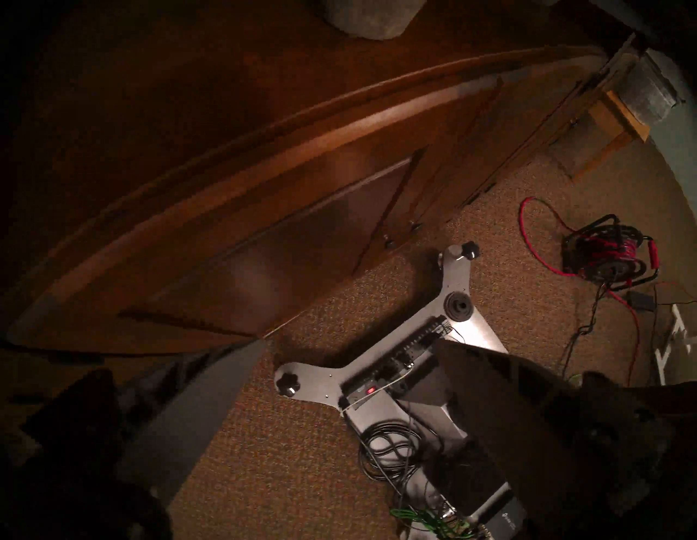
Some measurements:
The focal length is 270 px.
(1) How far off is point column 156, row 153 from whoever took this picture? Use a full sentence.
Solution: From the lens, point column 156, row 153 is about 127 mm away.
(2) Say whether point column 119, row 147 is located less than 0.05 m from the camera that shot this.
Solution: no
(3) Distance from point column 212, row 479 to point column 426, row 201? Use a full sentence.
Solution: distance from point column 426, row 201 to point column 212, row 479 is roughly 970 mm
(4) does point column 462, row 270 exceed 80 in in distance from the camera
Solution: no
